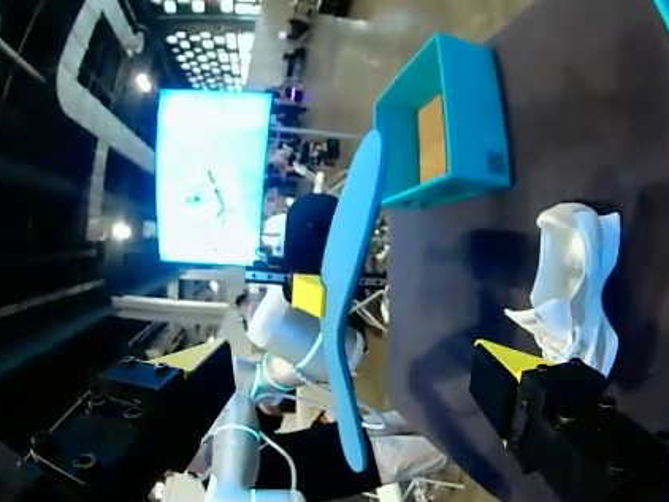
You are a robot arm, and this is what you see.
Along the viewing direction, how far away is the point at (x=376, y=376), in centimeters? approximately 339.6 centimeters
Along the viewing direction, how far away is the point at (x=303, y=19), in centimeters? approximately 578.0 centimeters
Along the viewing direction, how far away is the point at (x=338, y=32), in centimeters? approximately 531.2 centimeters
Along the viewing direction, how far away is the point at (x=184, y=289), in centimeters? approximately 653.2 centimeters
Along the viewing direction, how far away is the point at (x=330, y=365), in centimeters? approximately 22.4 centimeters
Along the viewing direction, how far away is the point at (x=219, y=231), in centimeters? approximately 190.7 centimeters
